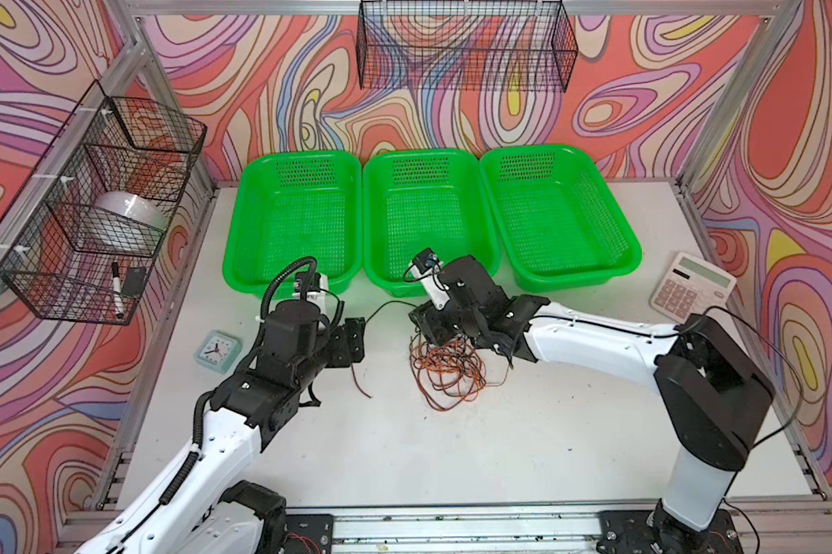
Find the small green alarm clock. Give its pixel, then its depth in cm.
(217, 350), 91.9 cm
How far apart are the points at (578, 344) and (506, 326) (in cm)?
10.0
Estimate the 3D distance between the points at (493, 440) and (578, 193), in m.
0.608
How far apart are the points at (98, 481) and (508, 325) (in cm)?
74.3
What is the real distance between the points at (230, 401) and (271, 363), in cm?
6.5
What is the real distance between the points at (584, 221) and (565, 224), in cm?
4.6
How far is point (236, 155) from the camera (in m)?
1.210
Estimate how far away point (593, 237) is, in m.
1.116
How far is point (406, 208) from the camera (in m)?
1.183
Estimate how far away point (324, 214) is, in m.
1.162
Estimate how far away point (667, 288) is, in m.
1.029
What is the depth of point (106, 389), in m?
0.869
